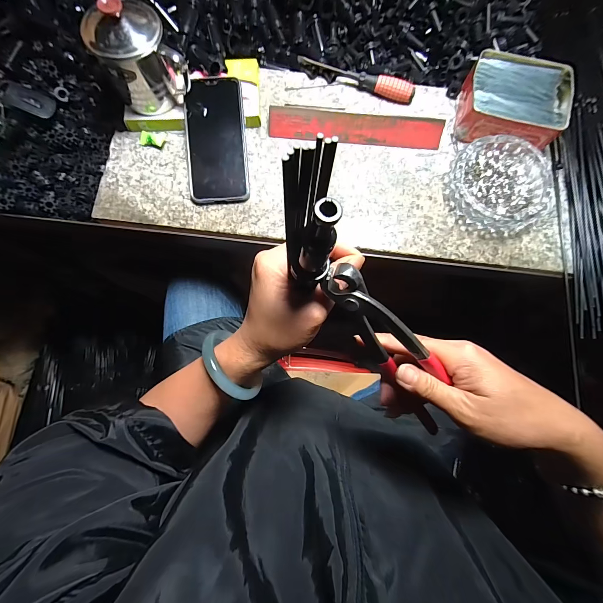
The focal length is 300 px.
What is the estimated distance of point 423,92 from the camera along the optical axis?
0.436 metres

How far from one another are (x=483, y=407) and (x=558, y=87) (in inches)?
18.43

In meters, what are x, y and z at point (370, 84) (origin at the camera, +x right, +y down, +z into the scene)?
(0.097, -0.304, 0.420)

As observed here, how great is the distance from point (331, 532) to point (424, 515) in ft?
0.369

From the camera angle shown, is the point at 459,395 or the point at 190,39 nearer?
the point at 459,395

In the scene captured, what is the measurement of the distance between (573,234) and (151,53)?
1.845 ft

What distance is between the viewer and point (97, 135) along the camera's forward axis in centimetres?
41.7

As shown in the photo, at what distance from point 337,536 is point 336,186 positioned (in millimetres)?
370

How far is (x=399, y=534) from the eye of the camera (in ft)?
0.794

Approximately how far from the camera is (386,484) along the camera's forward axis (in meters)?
0.298

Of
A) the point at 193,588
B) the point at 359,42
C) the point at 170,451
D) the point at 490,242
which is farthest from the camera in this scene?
the point at 359,42

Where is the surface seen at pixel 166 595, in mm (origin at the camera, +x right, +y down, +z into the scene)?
(-67, 146, 149)

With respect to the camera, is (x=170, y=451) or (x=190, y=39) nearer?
(x=170, y=451)

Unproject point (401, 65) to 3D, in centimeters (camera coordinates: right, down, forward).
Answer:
(15.1, -35.6, 45.0)

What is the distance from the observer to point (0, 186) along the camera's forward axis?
1.267 feet

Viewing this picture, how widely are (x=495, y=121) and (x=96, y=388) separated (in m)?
1.210

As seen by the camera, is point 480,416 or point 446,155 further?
point 446,155

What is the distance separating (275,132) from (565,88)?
390 millimetres

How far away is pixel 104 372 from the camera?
0.993m

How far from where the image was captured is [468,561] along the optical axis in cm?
22.6

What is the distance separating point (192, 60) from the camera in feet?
1.318

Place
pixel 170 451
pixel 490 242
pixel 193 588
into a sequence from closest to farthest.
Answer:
1. pixel 193 588
2. pixel 170 451
3. pixel 490 242

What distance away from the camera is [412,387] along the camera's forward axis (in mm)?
220
